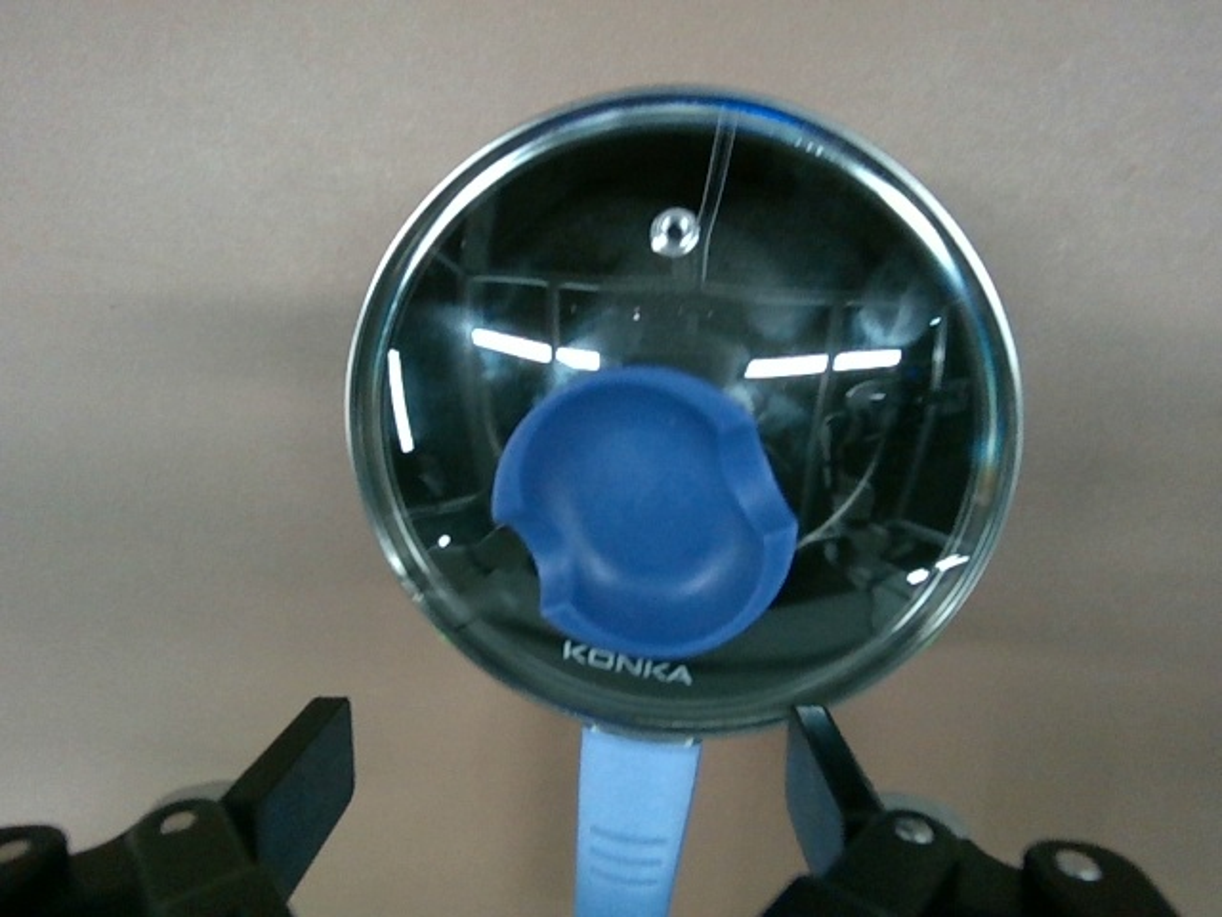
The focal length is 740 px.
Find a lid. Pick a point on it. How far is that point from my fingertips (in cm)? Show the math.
Where the fingertips would meet: at (570, 746), depth ≈ 16.4 cm
Lid: at (715, 239), depth ≈ 16.5 cm
Ahead = object depth - fingertip depth = 16.5 - 16.4 = 0.1 cm
Right of the fingertips ≈ 3.2 cm
Down from the fingertips ≈ -11.3 cm
Straight-line distance = √(ahead² + right² + down²) = √(0.1² + 3.2² + (-11.3)²) = 11.7 cm
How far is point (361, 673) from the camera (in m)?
0.326
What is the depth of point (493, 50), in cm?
24.6
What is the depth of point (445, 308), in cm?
18.7
